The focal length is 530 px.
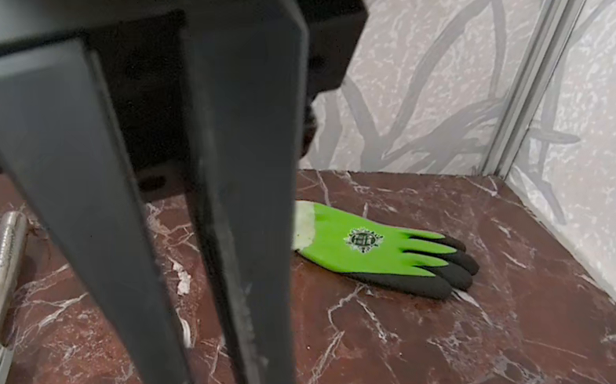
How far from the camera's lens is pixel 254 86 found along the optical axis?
88mm

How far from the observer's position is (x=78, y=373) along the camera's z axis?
0.393 m

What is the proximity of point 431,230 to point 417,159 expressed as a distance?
0.648ft

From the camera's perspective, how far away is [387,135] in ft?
2.663

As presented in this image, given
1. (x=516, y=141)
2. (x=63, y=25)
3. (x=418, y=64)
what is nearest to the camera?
(x=63, y=25)

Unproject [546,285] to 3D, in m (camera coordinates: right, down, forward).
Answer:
(0.258, 0.101, 0.613)

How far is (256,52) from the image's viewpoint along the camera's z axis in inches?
3.48

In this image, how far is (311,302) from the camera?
0.515 meters

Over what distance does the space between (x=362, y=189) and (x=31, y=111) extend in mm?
648

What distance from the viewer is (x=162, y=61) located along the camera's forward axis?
0.095 m

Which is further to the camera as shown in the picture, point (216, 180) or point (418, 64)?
point (418, 64)

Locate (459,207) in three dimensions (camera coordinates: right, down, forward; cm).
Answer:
(19.2, 2.3, 72.5)

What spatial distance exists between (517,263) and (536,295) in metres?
0.051

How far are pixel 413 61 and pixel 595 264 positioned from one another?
331 mm

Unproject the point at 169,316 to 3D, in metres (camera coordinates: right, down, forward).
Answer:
(-0.022, 0.019, 0.080)

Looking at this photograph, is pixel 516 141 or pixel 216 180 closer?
pixel 216 180

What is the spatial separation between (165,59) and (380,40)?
67.7cm

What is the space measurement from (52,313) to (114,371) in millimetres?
86

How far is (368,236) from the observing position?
0.600m

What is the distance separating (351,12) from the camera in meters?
0.119

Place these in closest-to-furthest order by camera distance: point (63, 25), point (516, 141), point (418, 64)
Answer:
point (63, 25), point (418, 64), point (516, 141)

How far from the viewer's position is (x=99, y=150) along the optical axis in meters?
0.079

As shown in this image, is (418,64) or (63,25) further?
(418,64)
